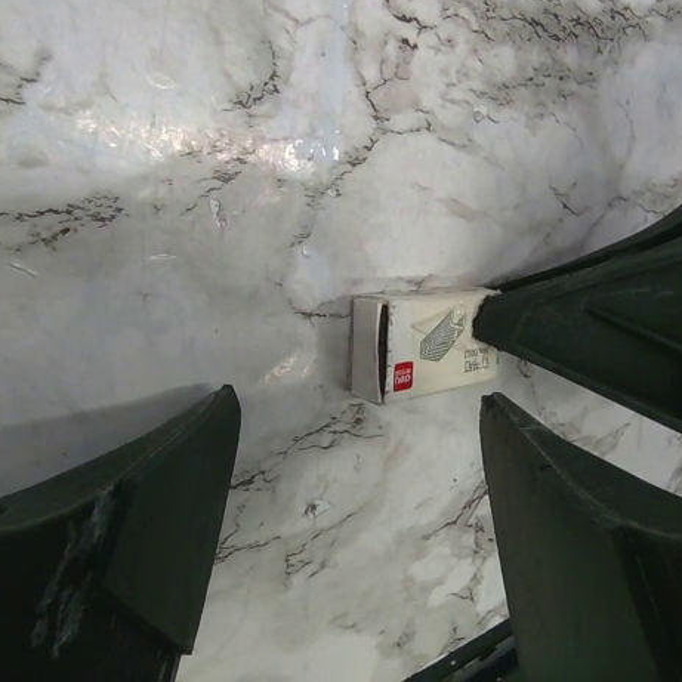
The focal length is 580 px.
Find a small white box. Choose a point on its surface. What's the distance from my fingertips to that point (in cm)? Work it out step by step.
Where the fingertips would meet: pixel (356, 407), depth ≈ 14.9 cm
Small white box: pixel (414, 348), depth ≈ 17.6 cm
Ahead = object depth - fingertip depth = 17.6 - 14.9 = 2.7 cm
Right of the fingertips ≈ 1.7 cm
Down from the fingertips ≈ -1.4 cm
Distance = √(ahead² + right² + down²) = √(2.7² + 1.7² + (-1.4)²) = 3.5 cm
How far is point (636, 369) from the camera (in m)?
0.188
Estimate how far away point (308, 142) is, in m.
0.155
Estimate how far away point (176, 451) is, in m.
0.105
